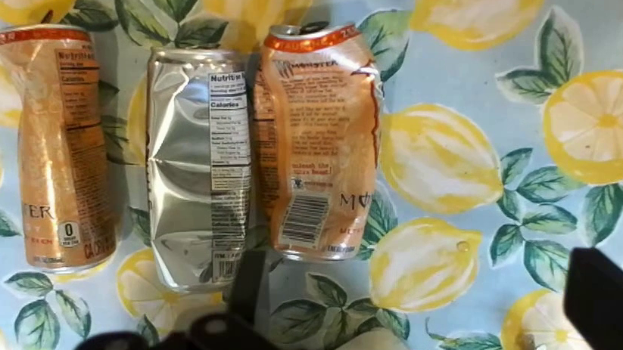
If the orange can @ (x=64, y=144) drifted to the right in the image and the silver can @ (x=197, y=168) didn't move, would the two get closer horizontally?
yes
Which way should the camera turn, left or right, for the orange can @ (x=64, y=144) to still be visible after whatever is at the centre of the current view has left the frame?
left
